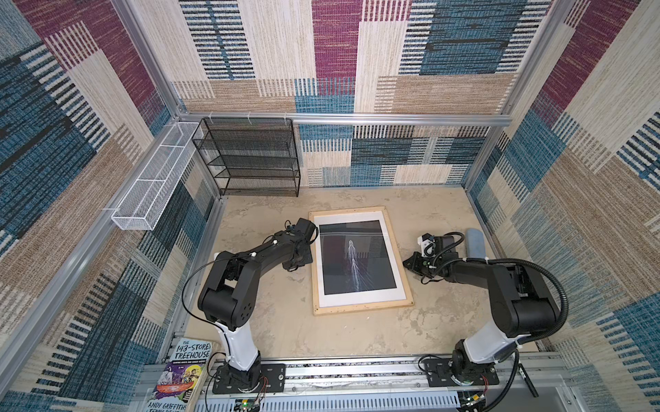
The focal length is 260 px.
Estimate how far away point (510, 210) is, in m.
0.988
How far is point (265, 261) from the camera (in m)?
0.568
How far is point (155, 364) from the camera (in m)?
0.821
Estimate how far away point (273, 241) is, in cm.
65.3
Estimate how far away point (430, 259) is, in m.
0.851
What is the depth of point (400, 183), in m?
1.272
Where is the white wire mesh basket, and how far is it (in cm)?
(143, 207), 71.5 cm
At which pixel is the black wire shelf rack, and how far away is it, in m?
(245, 156), 1.128 m
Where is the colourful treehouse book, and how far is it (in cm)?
(188, 362), 75.9 cm
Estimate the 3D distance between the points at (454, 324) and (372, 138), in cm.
74.8
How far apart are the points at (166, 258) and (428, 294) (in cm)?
91.0
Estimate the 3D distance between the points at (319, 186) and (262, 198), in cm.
27.3
